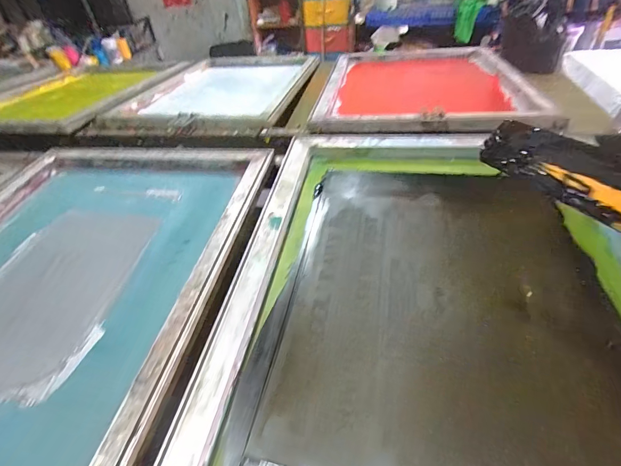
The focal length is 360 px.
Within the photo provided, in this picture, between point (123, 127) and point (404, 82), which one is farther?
point (404, 82)

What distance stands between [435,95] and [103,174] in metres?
1.014

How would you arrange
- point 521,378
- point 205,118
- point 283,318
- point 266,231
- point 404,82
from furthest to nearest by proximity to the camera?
point 404,82 → point 205,118 → point 266,231 → point 283,318 → point 521,378

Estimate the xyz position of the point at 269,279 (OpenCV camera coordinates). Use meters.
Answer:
(-0.056, 0.063, 0.489)

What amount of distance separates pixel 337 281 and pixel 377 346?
0.105 meters

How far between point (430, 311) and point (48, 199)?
29.64 inches

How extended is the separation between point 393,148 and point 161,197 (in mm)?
446

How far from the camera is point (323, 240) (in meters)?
0.540

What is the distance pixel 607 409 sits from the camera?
33.8cm

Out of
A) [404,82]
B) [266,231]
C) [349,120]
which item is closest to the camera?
[266,231]

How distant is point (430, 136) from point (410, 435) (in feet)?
1.687

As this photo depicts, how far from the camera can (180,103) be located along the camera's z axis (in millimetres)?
1076

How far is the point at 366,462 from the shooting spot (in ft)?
1.083

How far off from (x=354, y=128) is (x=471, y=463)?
629 millimetres

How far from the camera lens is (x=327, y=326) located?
43.4cm

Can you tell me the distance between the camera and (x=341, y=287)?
0.476 metres

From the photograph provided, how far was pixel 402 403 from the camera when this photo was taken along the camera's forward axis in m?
0.365

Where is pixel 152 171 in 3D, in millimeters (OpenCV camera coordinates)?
(-321, -124, 726)

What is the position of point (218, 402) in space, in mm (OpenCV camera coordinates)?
(-93, 170, 361)

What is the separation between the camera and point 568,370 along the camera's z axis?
0.366 m

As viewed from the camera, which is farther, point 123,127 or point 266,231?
point 123,127

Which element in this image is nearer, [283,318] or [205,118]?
[283,318]

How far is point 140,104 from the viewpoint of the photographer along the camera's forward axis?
1053mm
